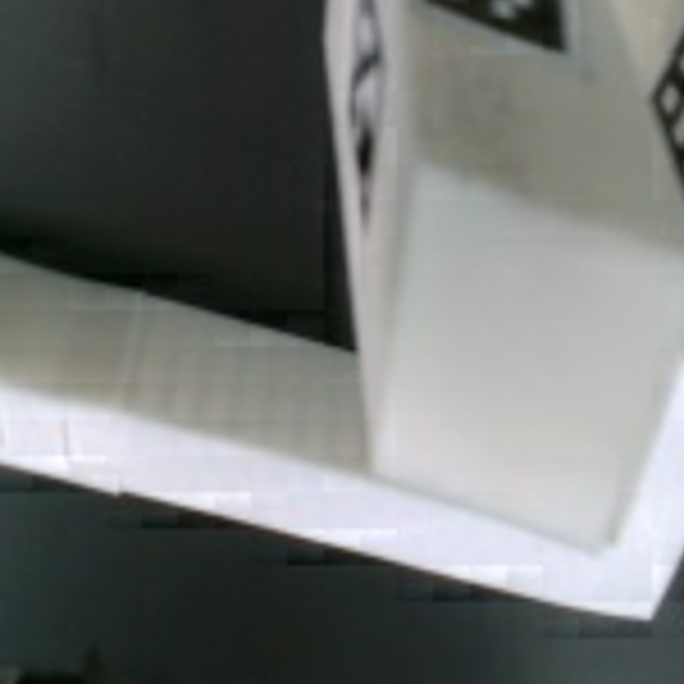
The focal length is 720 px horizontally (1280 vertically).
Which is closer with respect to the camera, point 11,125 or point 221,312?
point 11,125

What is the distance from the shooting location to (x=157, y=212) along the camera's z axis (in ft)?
0.726

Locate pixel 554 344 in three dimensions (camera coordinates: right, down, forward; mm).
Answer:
(28, 0, 93)

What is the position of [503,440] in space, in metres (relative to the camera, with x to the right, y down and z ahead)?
(0.023, 0.008, 0.102)

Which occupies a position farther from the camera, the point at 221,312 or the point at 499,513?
the point at 221,312

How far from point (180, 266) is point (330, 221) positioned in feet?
0.162

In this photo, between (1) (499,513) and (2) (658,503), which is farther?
(2) (658,503)

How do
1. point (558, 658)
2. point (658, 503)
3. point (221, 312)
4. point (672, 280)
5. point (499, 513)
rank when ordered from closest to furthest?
point (672, 280) → point (499, 513) → point (658, 503) → point (221, 312) → point (558, 658)

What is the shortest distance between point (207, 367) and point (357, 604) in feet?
0.326

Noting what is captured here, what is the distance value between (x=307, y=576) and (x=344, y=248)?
0.318 ft

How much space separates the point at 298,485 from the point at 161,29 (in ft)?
0.273

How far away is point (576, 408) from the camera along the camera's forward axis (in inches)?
3.84

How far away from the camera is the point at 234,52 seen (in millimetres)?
198

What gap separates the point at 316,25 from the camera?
0.631 ft

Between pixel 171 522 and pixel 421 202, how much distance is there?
8.39 inches

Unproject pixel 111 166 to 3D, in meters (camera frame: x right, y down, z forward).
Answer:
(-0.068, -0.029, 0.216)

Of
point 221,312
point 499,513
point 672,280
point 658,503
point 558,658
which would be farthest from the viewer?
point 558,658

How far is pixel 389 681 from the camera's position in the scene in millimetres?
313

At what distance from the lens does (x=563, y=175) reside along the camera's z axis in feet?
0.286

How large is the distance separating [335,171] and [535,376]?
0.122m

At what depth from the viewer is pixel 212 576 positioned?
0.291 metres

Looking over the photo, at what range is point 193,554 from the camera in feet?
0.939

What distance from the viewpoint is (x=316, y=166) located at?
21.0 cm
